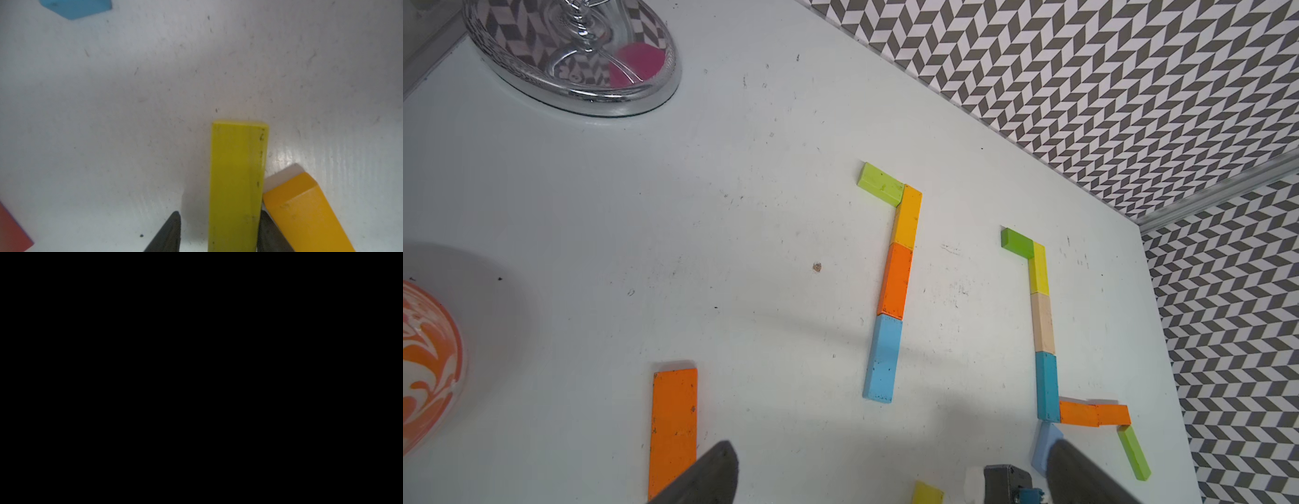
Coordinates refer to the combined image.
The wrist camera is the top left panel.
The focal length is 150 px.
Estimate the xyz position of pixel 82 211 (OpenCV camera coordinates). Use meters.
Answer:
(-0.088, 0.059, 0.112)

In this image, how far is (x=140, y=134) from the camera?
0.095 metres

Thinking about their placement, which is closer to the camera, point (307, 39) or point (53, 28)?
point (307, 39)

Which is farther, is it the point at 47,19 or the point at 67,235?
the point at 67,235

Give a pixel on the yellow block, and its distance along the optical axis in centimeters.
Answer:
[237,177], 7.0 centimeters

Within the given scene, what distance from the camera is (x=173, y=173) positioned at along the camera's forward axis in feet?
0.314

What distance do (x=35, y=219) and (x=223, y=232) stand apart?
14.9 centimetres

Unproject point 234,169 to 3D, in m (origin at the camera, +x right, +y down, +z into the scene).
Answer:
(0.016, 0.019, 0.070)

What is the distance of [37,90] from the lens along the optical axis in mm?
102

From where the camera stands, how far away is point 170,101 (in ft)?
0.291

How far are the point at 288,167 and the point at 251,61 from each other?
0.192ft

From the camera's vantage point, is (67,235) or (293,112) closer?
(293,112)

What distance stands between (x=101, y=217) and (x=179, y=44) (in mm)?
124

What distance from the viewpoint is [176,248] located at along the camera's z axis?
7.9cm

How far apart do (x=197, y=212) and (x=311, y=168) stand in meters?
0.074

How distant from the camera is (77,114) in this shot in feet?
0.329

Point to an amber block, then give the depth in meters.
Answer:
(304, 212), 0.072 meters

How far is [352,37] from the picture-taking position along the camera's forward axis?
0.068 meters

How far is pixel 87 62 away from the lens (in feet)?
0.307
